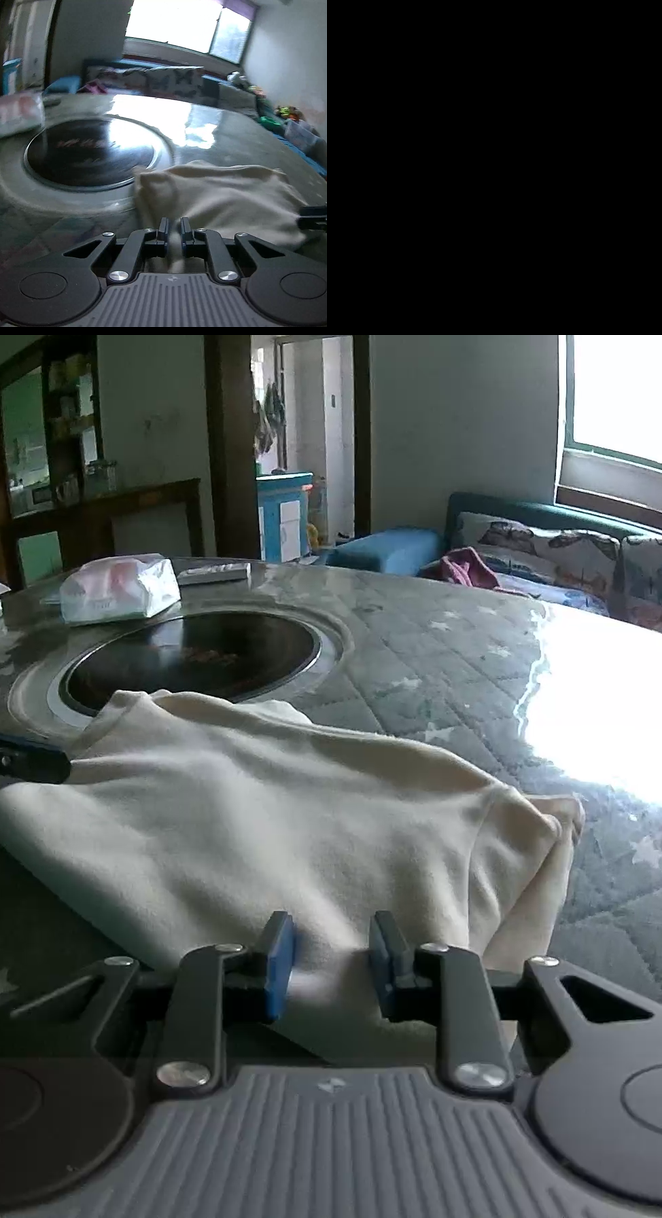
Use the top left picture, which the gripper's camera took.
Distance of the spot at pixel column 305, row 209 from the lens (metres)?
0.204 m.

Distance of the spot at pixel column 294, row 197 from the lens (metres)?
0.243 m.

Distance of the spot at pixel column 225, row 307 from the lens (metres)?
0.041 m.

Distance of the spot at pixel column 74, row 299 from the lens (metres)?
0.041 m.

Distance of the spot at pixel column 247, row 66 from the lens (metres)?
2.691 m.

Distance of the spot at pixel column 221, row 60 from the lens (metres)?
2.689 m.

